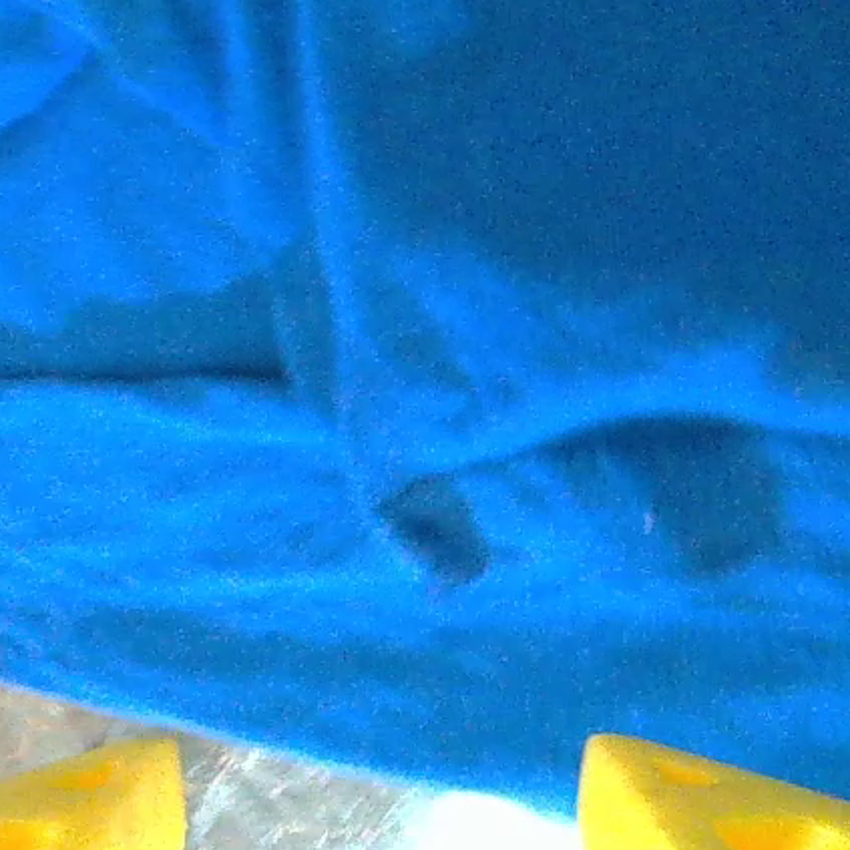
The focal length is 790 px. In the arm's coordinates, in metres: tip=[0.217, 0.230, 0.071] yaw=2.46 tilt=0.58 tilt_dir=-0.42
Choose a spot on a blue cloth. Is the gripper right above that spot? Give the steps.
Blue cloth: pixel (390, 505)
Going straight down, the gripper lands at: (529, 565)
Offset right in the picture: about -0.022 m
Offset up in the picture: about 0.007 m
Picture right, in the arm's axes = (cos(yaw), sin(yaw)) = (cos(2.46), sin(2.46)) = (-0.777, 0.630)
Picture up, in the arm's axes = (-sin(yaw), cos(yaw)) = (-0.630, -0.777)
Move = offset right * picture right + offset up * picture up = -0.022 * (-0.777, 0.630) + 0.007 * (-0.630, -0.777) = (0.013, -0.019) m
Goal = tip + move = (0.217, 0.230) + (0.013, -0.019) = (0.230, 0.211) m
Length of the move = sqrt(0.013^2 + (-0.019)^2) = 0.023 m
Lined up (within 0.02 m)? 0.023 >= 0.02, so no
